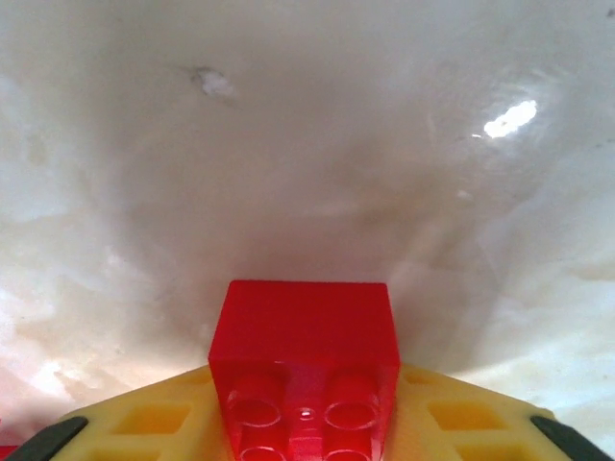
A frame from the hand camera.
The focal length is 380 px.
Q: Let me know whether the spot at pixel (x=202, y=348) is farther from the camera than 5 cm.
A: Yes.
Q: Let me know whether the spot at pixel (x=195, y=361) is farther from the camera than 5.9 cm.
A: Yes.
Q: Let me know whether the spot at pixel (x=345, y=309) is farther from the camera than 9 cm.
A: No.
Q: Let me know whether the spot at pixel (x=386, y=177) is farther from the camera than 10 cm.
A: No.
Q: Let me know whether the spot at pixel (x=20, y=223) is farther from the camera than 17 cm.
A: No.
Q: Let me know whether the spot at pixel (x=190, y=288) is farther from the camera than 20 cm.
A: No.
